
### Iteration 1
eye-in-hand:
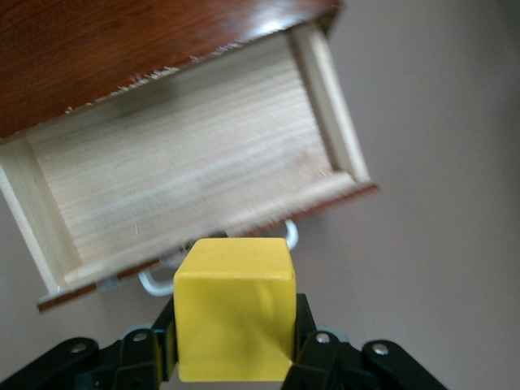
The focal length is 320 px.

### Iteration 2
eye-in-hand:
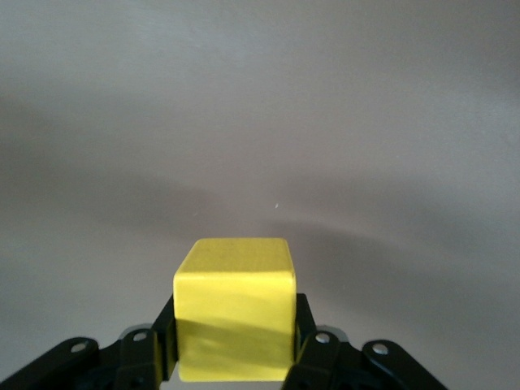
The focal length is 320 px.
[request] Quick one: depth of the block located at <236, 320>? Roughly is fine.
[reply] 0.13m
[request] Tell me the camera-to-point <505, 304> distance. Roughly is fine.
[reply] 0.29m
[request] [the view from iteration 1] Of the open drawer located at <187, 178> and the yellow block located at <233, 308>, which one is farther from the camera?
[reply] the open drawer
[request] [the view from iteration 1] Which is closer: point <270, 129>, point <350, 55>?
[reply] point <270, 129>
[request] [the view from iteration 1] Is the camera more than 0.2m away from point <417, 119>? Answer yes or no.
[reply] yes
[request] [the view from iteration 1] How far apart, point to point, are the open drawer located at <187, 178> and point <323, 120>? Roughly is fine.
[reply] 0.16m
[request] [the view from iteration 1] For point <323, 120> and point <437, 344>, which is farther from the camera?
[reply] point <437, 344>
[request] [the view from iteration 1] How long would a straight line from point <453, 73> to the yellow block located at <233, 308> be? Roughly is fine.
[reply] 0.50m
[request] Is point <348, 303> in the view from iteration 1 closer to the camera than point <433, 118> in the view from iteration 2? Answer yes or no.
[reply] no
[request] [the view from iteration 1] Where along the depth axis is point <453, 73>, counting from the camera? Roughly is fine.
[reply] 0.46m
